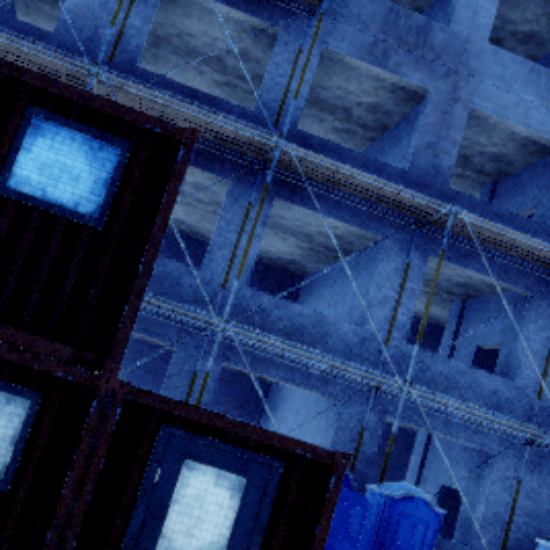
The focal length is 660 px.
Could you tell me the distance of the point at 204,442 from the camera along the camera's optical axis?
20.6 ft

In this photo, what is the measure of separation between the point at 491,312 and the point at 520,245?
3.93 meters

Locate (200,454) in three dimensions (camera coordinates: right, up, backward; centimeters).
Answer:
(-75, -176, -625)

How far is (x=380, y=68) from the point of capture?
54.6 feet

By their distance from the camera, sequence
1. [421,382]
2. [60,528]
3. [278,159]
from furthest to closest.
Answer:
[421,382] > [278,159] > [60,528]

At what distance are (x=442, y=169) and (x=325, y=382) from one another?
602 centimetres

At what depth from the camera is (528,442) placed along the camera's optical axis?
1595cm

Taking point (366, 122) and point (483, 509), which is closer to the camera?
point (483, 509)

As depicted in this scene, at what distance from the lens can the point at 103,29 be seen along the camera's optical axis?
14892 millimetres

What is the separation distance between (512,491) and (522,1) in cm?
1346

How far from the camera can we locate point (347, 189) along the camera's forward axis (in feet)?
50.3

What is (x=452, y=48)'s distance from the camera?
681 inches

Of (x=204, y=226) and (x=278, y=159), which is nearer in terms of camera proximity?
(x=278, y=159)

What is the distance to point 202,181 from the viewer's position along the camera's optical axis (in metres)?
17.2

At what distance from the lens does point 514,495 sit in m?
15.7

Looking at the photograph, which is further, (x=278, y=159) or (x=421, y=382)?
(x=421, y=382)

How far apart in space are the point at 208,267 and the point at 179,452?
28.7 ft

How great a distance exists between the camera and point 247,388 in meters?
22.6

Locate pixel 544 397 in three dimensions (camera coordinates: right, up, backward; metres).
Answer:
(6.38, -3.00, -16.52)

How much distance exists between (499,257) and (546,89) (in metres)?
4.67

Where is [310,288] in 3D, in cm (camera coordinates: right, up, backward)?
(108, -51, -2238)

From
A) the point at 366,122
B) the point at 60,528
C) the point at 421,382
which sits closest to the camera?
the point at 60,528

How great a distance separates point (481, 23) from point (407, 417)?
10110 millimetres
